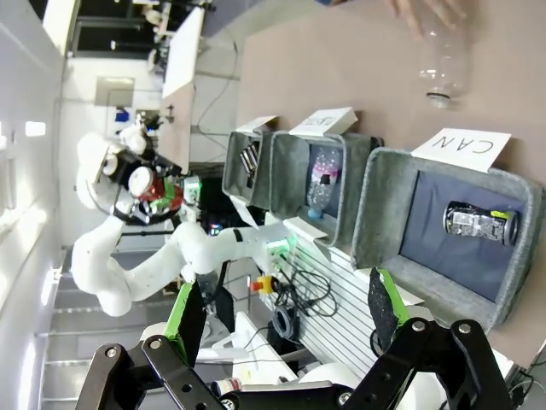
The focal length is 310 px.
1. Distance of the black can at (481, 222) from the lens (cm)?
Approximately 37 cm
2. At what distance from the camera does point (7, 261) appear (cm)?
Approximately 226 cm
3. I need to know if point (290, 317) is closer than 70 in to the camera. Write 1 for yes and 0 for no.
1
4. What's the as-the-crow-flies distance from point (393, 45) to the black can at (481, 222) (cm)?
Approximately 39 cm
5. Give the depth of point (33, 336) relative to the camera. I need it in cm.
Approximately 272 cm
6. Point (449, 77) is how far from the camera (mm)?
Approximately 438 mm
